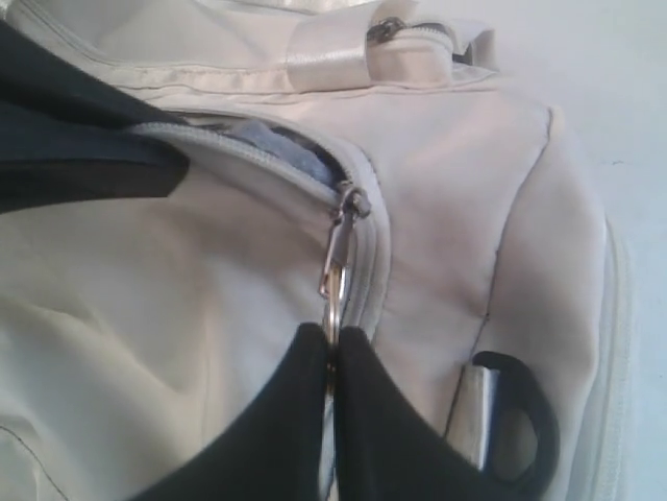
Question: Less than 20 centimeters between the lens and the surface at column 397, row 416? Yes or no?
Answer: yes

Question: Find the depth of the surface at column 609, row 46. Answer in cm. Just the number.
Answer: 34.0

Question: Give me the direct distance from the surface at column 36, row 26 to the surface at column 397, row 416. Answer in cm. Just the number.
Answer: 34.5

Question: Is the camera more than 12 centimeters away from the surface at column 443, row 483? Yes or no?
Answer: no

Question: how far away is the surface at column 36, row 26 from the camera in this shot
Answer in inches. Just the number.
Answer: 12.6

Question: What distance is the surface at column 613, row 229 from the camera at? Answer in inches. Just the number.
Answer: 12.0

